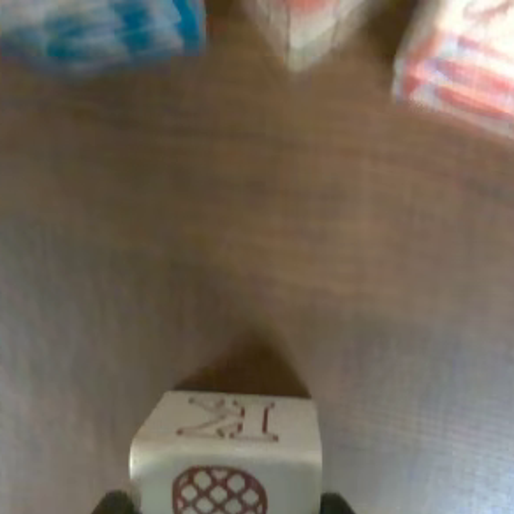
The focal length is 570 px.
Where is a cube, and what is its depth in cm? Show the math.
Position in the image: (224, 455)
Endpoints: (140, 499), (317, 511)
Size in pixels = √((317 − 140)² + (511 − 499)²) = 177 px
Physical size ≈ 2.7 cm
Depth = focal length × physical size ÷ size in pixels = 570 × 2.7 ÷ 177 = 8.7 cm
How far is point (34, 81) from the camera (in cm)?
10.8
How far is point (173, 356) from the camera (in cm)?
11.7
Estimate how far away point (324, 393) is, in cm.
11.6
